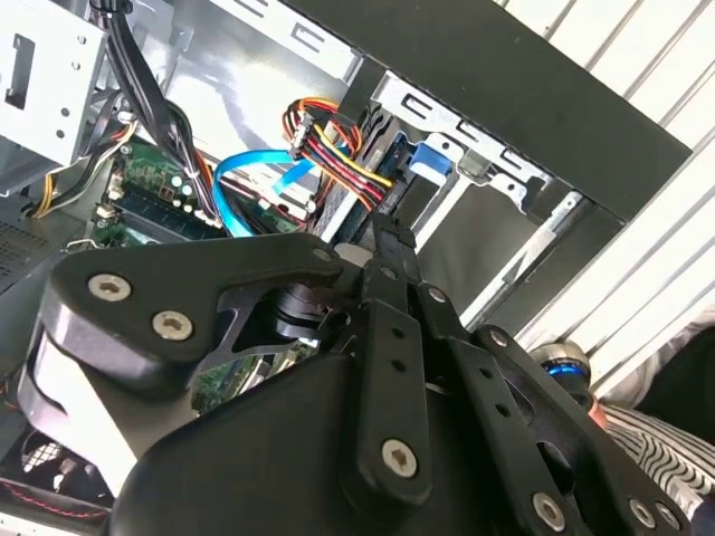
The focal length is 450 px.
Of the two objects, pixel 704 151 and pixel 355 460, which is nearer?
pixel 355 460

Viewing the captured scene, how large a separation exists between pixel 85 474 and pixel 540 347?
1.399 ft

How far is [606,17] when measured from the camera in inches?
12.03

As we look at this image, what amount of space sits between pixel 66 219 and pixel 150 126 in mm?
184

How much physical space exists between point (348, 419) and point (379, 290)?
4.7 cm

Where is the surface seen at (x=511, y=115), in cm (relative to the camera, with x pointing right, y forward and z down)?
(5.8, 16.5, -5.6)

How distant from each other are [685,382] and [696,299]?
0.440 meters

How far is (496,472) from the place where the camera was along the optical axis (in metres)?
0.071

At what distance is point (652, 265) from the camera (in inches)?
15.81

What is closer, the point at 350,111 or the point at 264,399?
the point at 264,399

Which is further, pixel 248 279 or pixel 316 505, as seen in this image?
pixel 248 279

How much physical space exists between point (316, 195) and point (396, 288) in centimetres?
18.3

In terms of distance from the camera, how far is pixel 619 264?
1.319 ft

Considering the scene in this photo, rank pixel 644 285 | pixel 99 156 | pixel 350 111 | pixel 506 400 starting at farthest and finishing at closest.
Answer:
pixel 644 285 → pixel 99 156 → pixel 350 111 → pixel 506 400

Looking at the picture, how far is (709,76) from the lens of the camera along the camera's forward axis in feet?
1.057

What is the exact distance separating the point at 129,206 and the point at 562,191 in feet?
0.970

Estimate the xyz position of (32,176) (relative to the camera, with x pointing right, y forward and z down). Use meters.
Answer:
(-0.164, 0.223, -0.045)

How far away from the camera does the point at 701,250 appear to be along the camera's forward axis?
393 millimetres

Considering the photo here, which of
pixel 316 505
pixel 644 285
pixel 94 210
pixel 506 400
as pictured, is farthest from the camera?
pixel 644 285

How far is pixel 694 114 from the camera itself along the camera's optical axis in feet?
1.097

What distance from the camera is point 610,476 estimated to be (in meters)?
0.085

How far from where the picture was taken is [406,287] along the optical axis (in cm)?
13.2

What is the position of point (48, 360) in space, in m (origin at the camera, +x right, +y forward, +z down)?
(-0.048, 0.069, 0.015)
